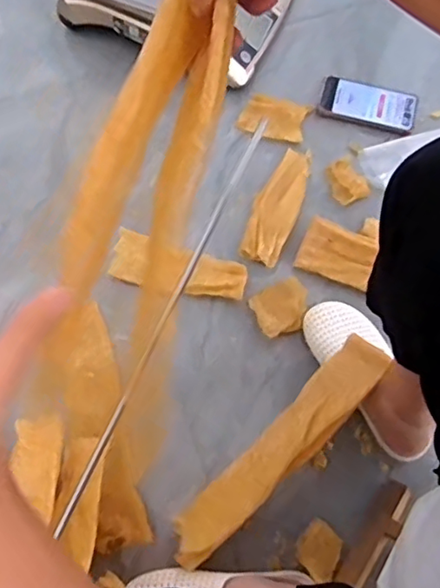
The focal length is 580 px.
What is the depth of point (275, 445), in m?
0.72
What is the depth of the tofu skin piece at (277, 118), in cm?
95.2
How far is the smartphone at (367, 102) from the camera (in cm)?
97.7
